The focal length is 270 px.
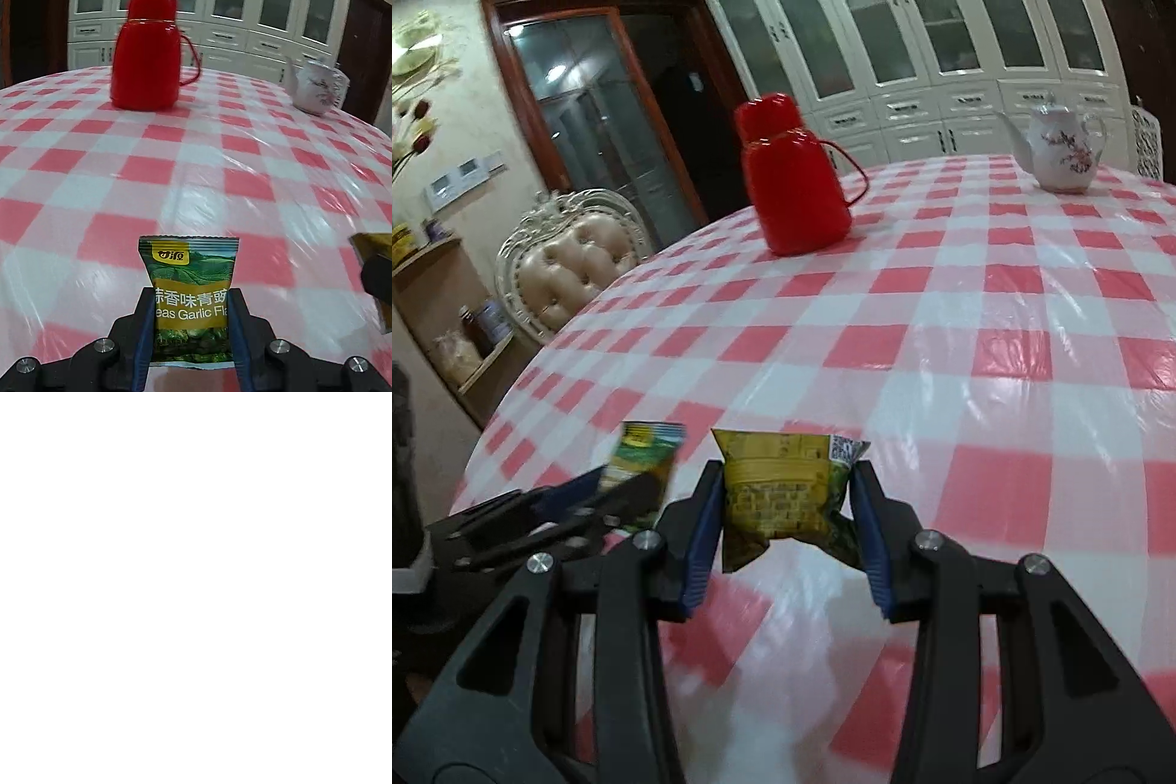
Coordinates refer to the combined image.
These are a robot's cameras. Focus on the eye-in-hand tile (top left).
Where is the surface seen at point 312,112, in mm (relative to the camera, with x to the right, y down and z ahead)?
(305, -227, 635)

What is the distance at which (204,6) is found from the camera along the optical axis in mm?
1757

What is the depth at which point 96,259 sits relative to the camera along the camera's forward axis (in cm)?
18.2

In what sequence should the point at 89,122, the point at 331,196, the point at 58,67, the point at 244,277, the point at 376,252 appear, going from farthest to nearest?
the point at 58,67
the point at 89,122
the point at 331,196
the point at 244,277
the point at 376,252

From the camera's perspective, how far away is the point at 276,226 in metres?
0.241

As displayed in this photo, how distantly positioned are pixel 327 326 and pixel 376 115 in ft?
12.682

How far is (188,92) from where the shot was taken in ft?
2.012

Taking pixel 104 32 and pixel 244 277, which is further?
pixel 104 32

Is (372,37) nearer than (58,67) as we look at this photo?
No

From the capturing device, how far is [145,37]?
39.5 cm

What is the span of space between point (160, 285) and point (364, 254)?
0.096 meters

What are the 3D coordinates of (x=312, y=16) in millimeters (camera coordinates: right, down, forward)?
(986, -1558, 1729)

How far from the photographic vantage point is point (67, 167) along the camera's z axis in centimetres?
28.0

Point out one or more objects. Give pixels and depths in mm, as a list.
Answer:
- checked tablecloth (64,187): 249 mm
- red thermos jug (147,53): 409 mm
- white floral teapot (319,87): 588 mm

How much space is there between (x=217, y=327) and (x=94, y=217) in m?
0.158

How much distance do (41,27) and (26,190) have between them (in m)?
2.413

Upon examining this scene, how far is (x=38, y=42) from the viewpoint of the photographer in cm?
177.5

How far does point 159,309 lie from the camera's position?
0.102m
